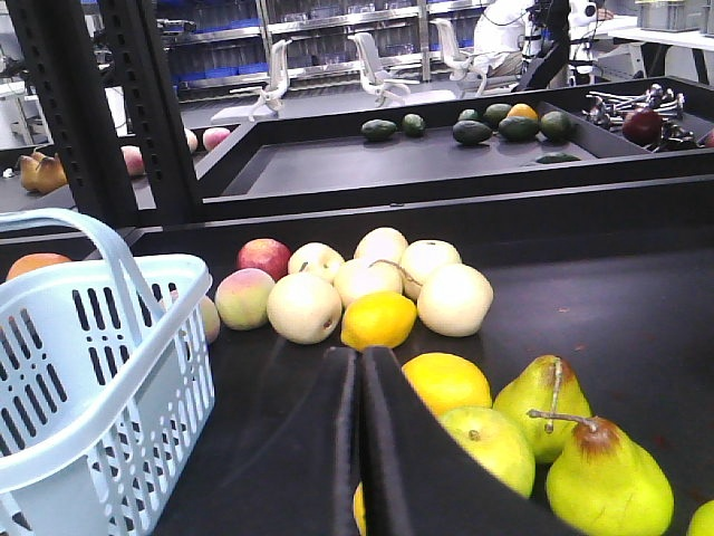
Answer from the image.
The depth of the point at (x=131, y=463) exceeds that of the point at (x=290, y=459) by 31 centimeters.
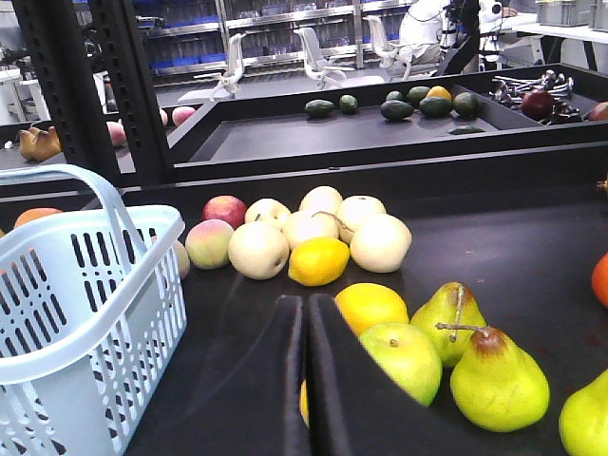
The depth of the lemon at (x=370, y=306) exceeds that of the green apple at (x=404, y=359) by 9 centimeters.
